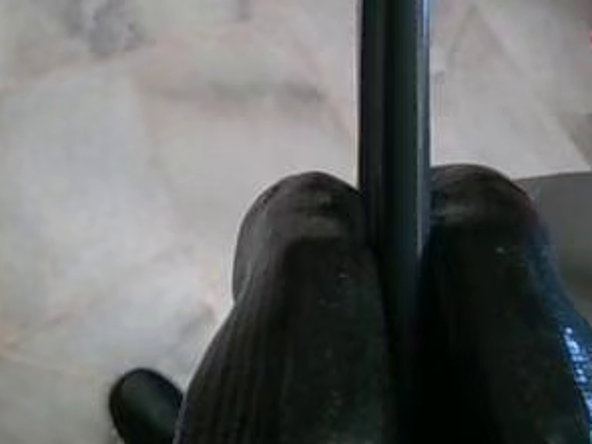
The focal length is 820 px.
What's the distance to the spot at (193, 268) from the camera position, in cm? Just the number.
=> 85.2
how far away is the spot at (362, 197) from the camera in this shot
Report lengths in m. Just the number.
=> 0.077
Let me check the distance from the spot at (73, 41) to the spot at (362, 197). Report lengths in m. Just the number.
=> 0.858
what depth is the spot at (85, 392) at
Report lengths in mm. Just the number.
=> 766
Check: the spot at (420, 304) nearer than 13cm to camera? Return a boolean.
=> true
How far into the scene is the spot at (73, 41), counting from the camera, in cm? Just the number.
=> 87.6
